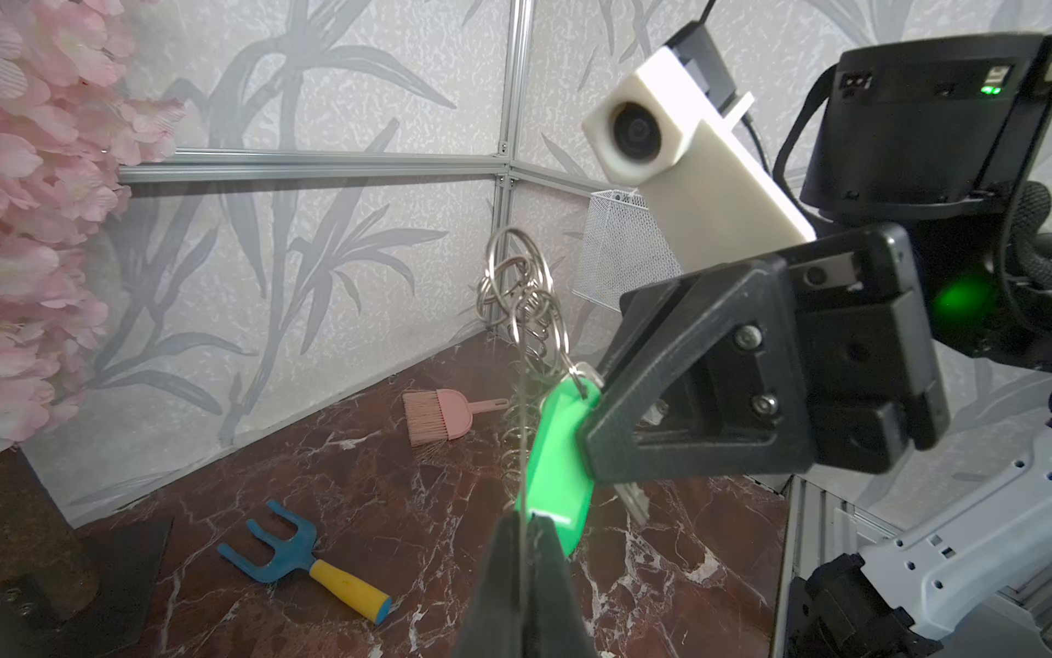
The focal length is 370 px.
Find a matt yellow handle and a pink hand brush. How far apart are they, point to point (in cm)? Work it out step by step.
Matt yellow handle: pixel (352, 590), depth ≈ 40.8 cm
Pink hand brush: pixel (440, 412), depth ≈ 68.0 cm
Offset across the image ≈ 13.1 cm
Depth offset = 68.0 - 40.8 = 27.2 cm
Straight-line distance = √(offset across the image² + depth offset²) = √(13.1² + 27.2²) = 30.2 cm
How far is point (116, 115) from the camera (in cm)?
26.3
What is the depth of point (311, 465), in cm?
55.8
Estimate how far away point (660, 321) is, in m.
0.135
